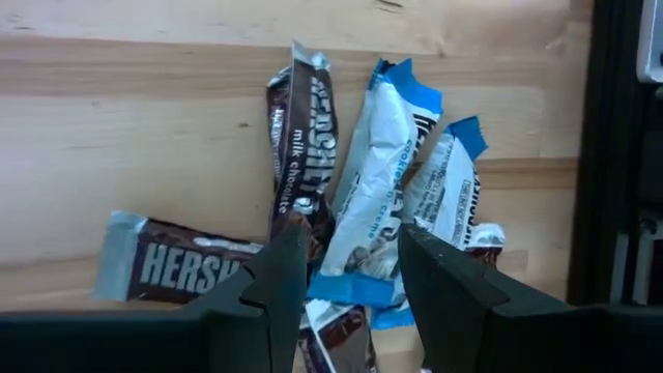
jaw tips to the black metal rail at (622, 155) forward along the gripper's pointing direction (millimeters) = 41
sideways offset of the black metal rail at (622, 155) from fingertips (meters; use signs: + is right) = +0.113
